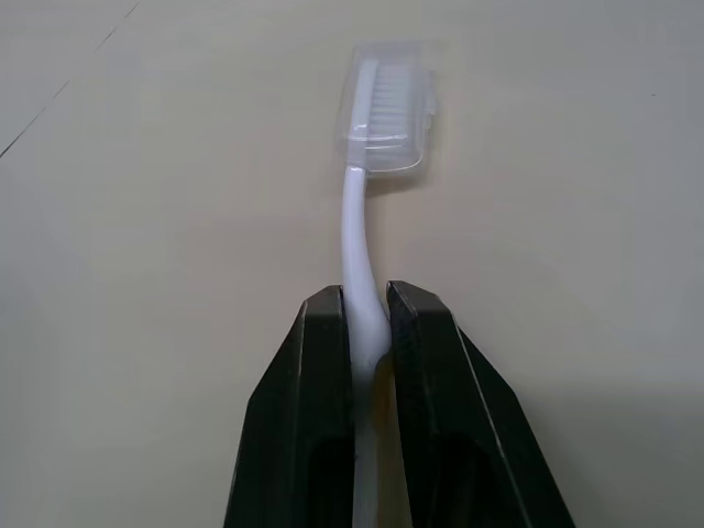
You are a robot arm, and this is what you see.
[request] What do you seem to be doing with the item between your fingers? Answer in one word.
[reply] Grasping
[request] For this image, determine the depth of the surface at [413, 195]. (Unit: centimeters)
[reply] 12.6 cm
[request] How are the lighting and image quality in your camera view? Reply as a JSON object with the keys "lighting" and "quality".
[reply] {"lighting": "dim and soft", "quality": "slightly soft, low detail"}
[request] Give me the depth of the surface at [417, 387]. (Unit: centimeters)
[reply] 6.6 cm
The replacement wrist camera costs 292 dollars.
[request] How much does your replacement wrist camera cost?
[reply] 292 dollars
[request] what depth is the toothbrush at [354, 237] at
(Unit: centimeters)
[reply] 10.8 cm
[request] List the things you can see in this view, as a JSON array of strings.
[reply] ["white toothbrush", "clear bristle cover", "black gripper fingers", "pale flat surface"]
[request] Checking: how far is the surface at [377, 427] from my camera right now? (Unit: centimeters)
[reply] 7.9 cm
